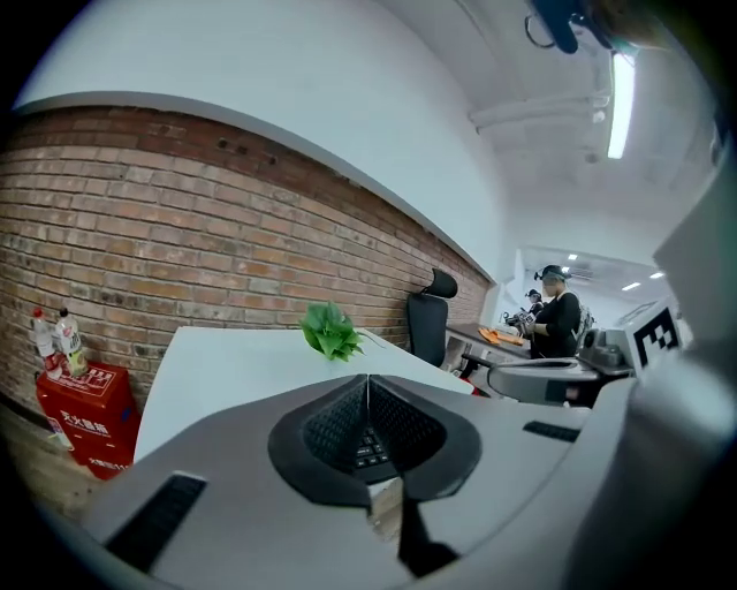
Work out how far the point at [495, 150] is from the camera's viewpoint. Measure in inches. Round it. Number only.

59

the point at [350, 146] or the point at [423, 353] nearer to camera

point at [350, 146]

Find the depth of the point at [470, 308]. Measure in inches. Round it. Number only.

79

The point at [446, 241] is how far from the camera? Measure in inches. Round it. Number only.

46

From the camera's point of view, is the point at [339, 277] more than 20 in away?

yes

